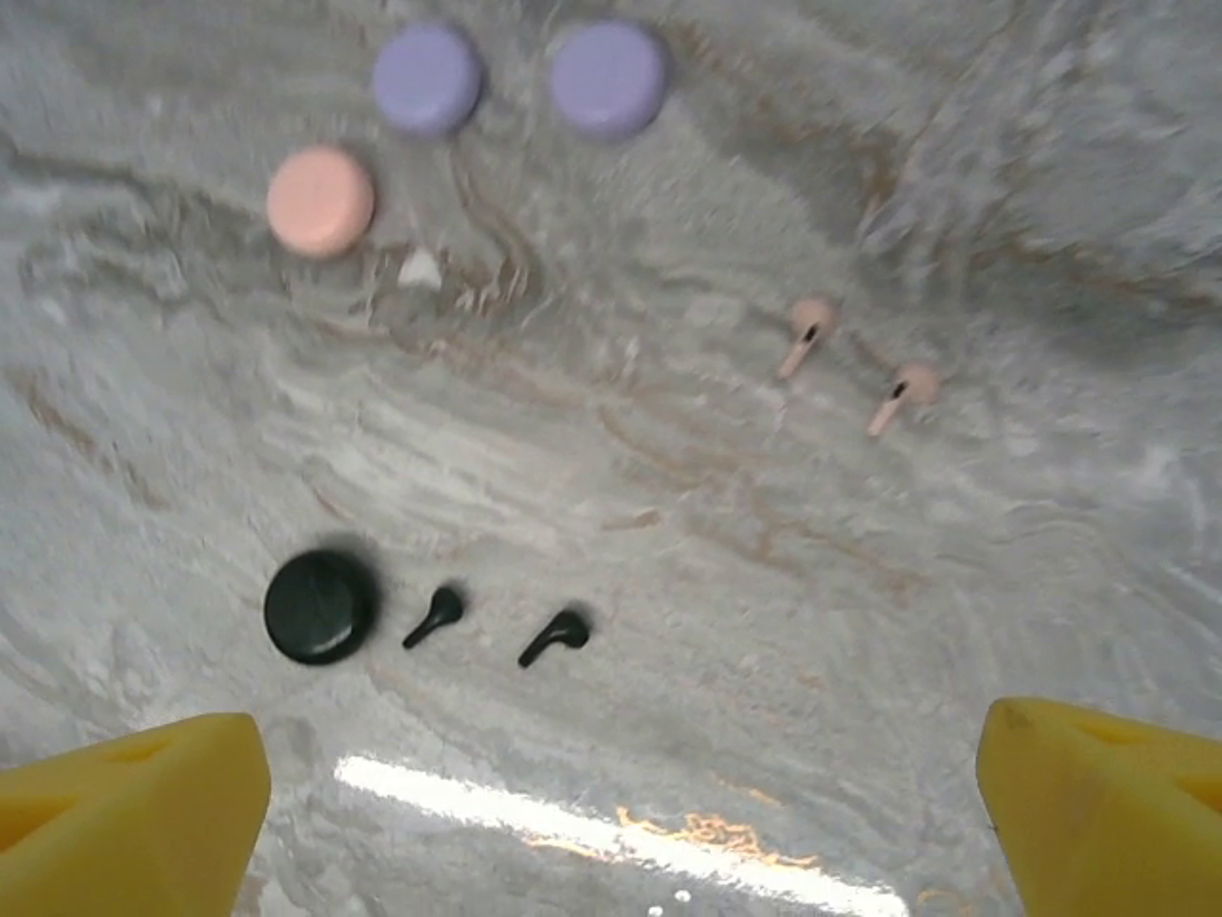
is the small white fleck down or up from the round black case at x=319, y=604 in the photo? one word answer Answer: up
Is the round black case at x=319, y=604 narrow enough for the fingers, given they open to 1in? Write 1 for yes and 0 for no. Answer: 0
